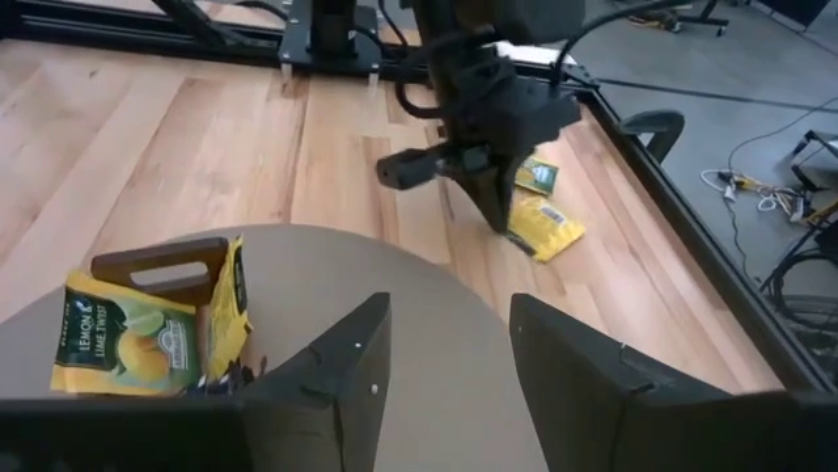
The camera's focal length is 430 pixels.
distance from fingertips to the yellow tea sachet at column 126, row 354 (inches):
7
